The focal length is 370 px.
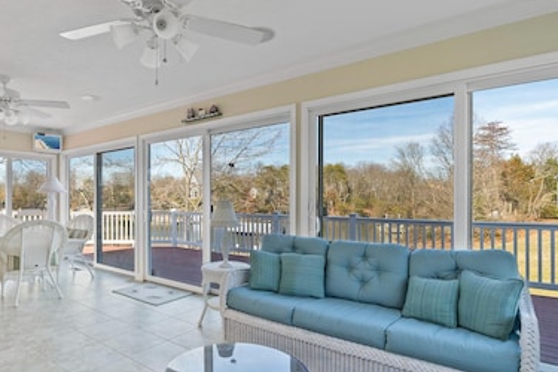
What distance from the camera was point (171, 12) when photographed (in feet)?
6.92

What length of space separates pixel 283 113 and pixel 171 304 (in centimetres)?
245

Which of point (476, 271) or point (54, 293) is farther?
point (54, 293)

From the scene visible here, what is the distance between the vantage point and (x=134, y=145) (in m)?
5.39

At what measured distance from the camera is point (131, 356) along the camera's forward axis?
2.56m

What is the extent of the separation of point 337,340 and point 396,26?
7.99 feet

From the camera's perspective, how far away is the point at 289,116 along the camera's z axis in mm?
4043

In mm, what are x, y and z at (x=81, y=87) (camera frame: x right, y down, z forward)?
(-2418, -1182, 4297)

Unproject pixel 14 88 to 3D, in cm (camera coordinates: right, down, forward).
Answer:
(-318, -116, 413)

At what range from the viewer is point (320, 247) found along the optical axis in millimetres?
3046

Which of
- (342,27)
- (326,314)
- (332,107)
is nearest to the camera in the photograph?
(326,314)

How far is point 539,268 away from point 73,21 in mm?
4808

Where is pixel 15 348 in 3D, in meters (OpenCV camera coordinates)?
(-2.11, 1.30, 2.55)

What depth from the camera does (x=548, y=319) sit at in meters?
3.66

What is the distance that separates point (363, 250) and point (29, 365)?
2.59 m

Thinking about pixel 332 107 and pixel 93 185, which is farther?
pixel 93 185

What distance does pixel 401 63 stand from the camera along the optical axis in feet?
11.3

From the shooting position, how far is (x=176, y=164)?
508cm

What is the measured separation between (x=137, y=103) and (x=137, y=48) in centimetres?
190

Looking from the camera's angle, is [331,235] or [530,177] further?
[331,235]

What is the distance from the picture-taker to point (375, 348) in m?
2.19

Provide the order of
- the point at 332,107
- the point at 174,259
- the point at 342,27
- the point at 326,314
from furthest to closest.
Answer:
1. the point at 174,259
2. the point at 332,107
3. the point at 342,27
4. the point at 326,314

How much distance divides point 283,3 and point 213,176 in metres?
2.38
